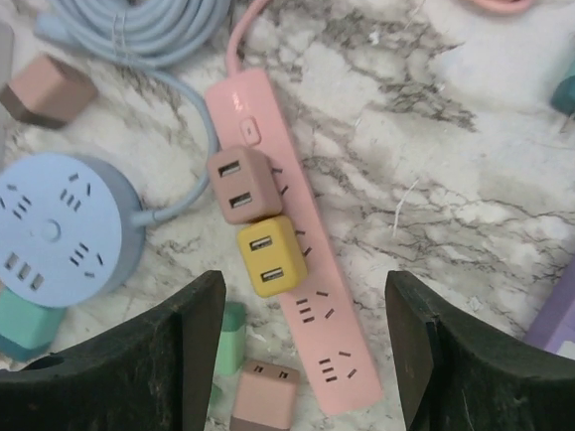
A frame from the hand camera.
**A tool is carried from the pink power strip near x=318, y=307 straight over to the teal two-prong plug near x=23, y=323. Does it head right or left in the picture?**
left

**After a horizontal flip of the picture, which one should I tell a viewer is the leftmost, the teal two-prong plug near x=23, y=323 or the pink power strip?**
the pink power strip

